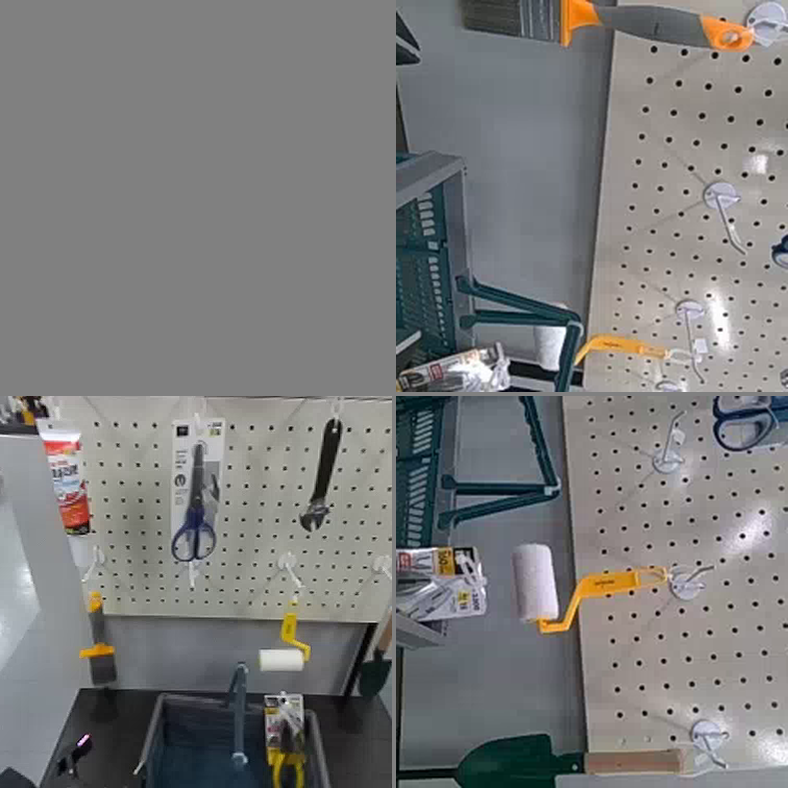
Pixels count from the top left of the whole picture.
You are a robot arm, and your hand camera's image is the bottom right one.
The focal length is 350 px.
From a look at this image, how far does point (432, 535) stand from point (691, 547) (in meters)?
0.305

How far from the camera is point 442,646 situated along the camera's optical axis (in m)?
0.483

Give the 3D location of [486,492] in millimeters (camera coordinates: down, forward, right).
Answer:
(-101, 355, -108)

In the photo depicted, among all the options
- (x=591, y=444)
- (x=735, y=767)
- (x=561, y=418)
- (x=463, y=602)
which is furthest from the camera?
(x=561, y=418)

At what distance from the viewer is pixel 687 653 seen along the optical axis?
427 millimetres

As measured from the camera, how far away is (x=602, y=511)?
1.567 ft

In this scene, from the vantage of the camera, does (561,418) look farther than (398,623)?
Yes

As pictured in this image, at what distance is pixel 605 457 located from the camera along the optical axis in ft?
1.625

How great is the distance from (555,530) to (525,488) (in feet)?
0.531

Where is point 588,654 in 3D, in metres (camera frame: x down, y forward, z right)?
(0.077, 0.436, -0.006)

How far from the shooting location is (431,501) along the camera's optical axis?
352mm

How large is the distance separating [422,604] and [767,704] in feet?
1.250

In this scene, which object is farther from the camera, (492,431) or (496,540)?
(492,431)

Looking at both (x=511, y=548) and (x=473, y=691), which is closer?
(x=473, y=691)

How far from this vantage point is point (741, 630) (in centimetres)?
42.8

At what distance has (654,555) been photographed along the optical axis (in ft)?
1.501

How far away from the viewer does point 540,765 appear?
0.327m

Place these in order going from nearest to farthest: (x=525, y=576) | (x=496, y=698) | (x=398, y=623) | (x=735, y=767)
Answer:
(x=398, y=623)
(x=525, y=576)
(x=735, y=767)
(x=496, y=698)

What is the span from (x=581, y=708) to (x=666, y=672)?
11.7cm

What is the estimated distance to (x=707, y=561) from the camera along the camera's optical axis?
0.450 metres

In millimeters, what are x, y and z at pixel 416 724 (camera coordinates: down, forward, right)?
(181, 461, -238)

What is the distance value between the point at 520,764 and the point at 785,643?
323mm

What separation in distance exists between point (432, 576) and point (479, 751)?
0.562 ft
